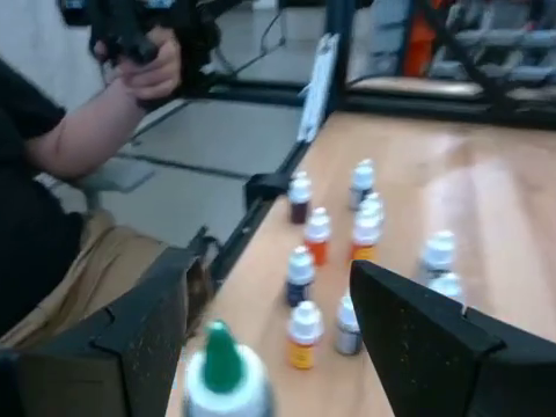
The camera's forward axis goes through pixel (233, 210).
Question: Estimate the position of the bottle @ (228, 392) with respect to the gripper's fingertips: three numbers x, y, z in m, camera axes x right, y down, z forward.
Answer: (-0.013, 0.041, 0.013)

